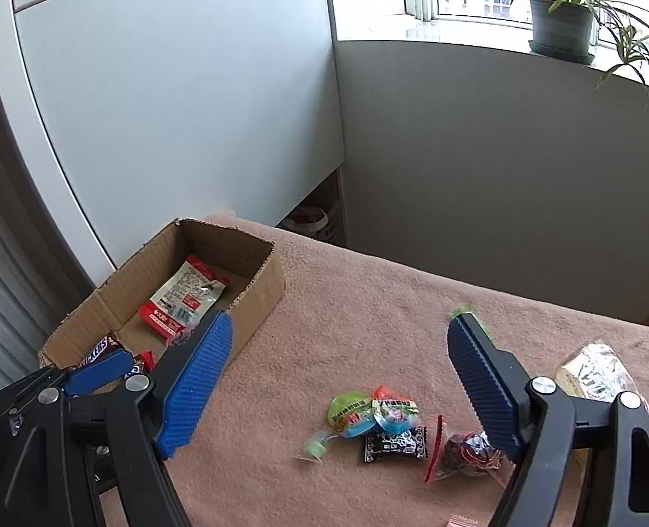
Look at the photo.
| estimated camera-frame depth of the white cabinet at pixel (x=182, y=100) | 41.0cm |
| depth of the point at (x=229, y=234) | 37.5cm |
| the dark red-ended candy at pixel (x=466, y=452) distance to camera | 19.8cm |
